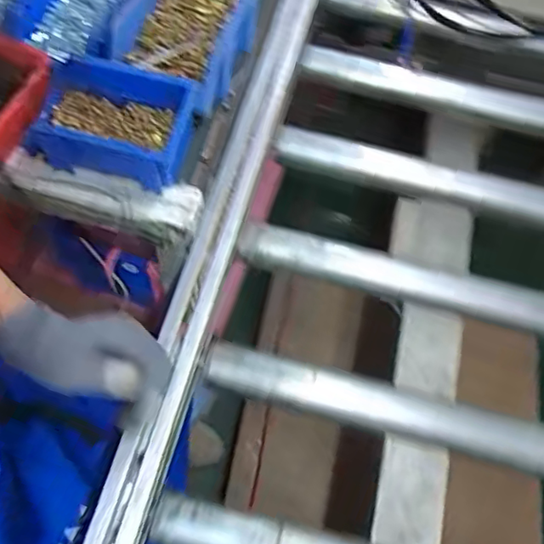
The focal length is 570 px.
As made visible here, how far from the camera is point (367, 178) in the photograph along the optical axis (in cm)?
71.2

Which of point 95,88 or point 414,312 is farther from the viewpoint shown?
point 414,312

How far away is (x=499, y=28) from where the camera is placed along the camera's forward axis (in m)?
0.816

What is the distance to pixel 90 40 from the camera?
24.92 inches

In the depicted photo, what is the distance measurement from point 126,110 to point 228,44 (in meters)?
0.135

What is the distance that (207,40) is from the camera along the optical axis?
64.4 cm

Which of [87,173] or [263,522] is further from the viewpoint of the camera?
[87,173]

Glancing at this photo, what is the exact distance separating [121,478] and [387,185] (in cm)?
44.9

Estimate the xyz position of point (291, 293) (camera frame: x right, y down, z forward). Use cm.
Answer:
(3.5, 3.9, 104.3)

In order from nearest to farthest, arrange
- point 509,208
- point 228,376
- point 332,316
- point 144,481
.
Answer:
1. point 144,481
2. point 228,376
3. point 509,208
4. point 332,316

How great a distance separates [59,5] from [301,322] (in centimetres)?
62.3

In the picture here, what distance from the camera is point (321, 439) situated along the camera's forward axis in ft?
3.400

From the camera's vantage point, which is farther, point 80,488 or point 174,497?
point 80,488

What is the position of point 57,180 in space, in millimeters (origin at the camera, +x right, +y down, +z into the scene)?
(-223, -95, 597)

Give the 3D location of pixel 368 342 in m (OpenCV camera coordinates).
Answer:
(0.169, 0.123, 1.007)

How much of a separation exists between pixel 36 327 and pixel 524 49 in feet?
2.513

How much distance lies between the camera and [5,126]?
0.603m

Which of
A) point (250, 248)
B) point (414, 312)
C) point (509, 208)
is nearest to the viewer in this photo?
point (250, 248)

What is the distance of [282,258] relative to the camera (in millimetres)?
640

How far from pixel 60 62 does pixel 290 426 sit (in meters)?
0.729

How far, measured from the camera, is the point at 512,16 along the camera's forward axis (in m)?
0.799

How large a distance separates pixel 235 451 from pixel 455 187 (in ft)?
2.140

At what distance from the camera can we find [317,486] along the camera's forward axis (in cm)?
100.8
